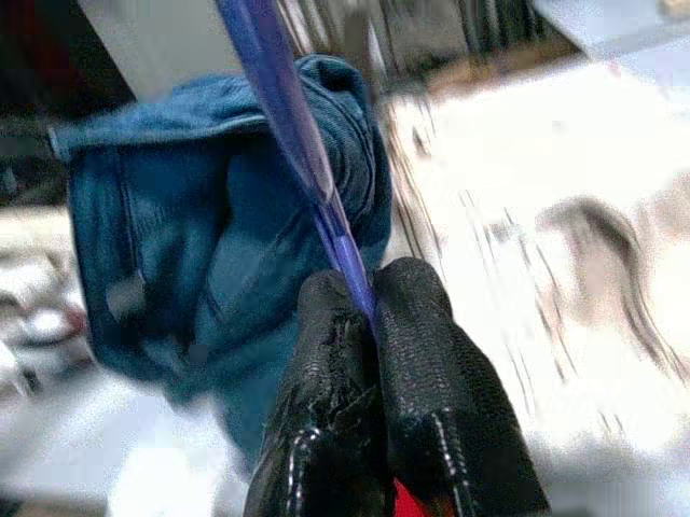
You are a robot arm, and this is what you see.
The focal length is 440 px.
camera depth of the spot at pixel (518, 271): 25.3 centimeters
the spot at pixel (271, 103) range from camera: 6.9 centimeters
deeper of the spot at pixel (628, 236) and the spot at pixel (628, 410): the spot at pixel (628, 236)
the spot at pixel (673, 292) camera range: 23.4 centimeters
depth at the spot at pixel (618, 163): 31.0 centimeters
